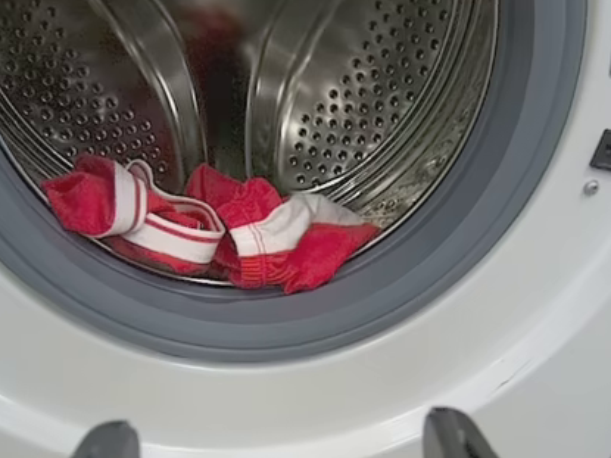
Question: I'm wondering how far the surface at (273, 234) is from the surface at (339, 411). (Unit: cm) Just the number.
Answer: 11.8

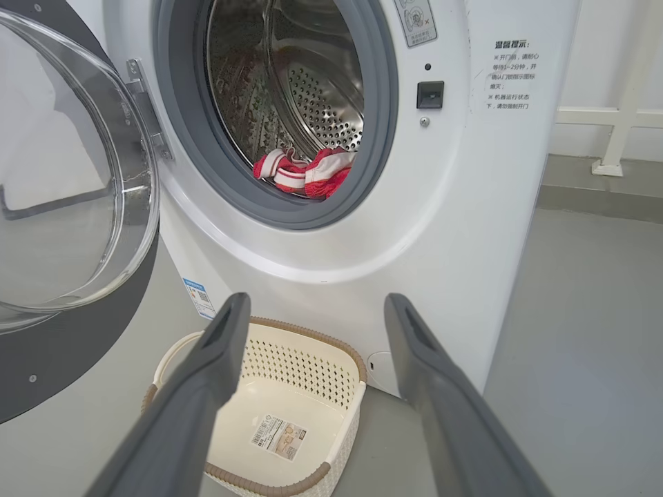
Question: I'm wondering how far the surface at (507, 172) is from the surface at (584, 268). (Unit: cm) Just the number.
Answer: 63.3

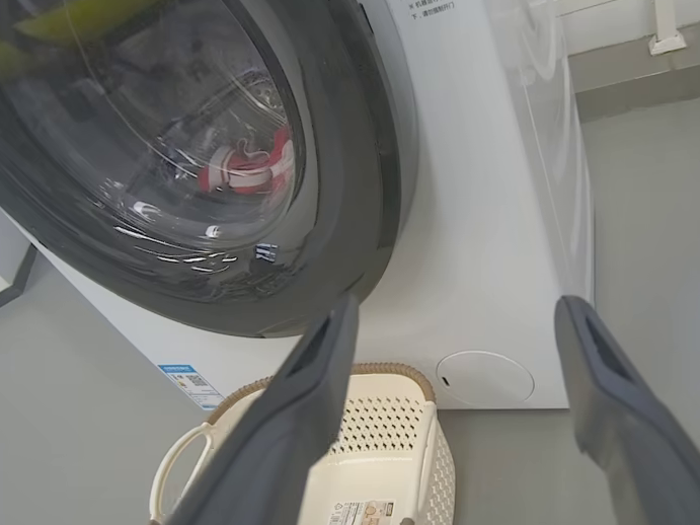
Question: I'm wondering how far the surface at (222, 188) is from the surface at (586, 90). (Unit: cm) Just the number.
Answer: 74.8

